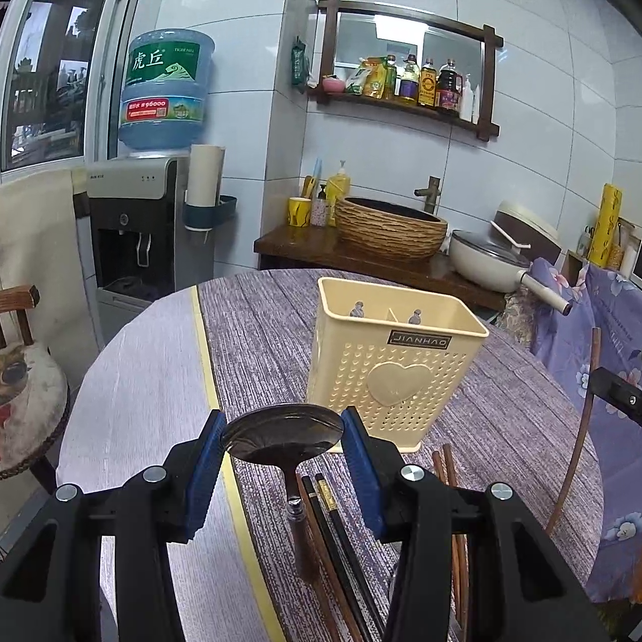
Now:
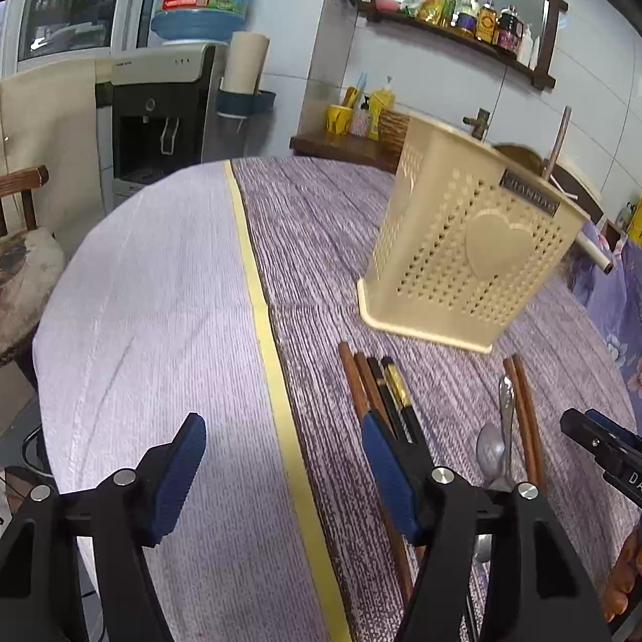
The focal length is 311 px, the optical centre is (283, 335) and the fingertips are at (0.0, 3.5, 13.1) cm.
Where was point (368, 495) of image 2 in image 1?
[302, 573]
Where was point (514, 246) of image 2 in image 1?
[413, 379]
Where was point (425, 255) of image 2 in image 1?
[337, 400]
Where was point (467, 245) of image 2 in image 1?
[370, 388]
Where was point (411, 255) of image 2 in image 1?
[326, 402]
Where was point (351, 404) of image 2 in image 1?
[289, 512]
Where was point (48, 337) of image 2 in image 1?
[69, 471]
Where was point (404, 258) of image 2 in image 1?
[321, 404]
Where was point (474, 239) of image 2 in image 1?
[375, 384]
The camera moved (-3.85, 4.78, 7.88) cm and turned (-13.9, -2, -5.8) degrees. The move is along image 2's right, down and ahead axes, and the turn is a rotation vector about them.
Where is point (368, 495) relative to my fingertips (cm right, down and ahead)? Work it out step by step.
Same point in image 1: (302, 573)
Lens distortion: too large to triangulate
Depth ≈ 14.1 cm
Right of the camera ≈ 4.4 cm
Down from the camera ≈ 8.2 cm
From the fingertips = (right, down, depth) - fingertips = (4.4, 8.2, 14.1) - (0.0, 3.5, 13.1) = (4.4, 4.7, 1.0) cm
Between the fingers? no
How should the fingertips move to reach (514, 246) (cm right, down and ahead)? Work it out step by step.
Same point in image 1: (413, 379)
Lens distortion: too large to triangulate
Depth ≈ 15.5 cm
Right of the camera ≈ 15.0 cm
Down from the camera ≈ -5.8 cm
From the fingertips = (right, down, depth) - fingertips = (15.0, -5.8, 15.5) - (0.0, 3.5, 13.1) = (15.0, -9.3, 2.4) cm
Between the fingers? no
